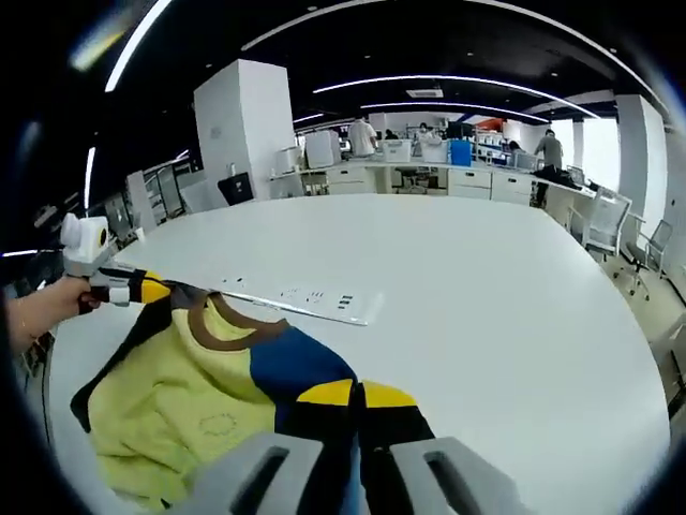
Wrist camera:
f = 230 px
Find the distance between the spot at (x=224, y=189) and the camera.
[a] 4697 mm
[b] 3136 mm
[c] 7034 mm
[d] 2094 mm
[d]
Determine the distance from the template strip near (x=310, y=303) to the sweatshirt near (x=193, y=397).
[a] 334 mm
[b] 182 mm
[b]
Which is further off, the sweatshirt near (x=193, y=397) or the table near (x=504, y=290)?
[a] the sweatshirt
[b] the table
[b]
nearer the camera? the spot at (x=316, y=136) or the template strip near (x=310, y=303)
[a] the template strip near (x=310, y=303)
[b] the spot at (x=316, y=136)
[a]
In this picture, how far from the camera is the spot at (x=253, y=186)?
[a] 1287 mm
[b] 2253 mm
[b]
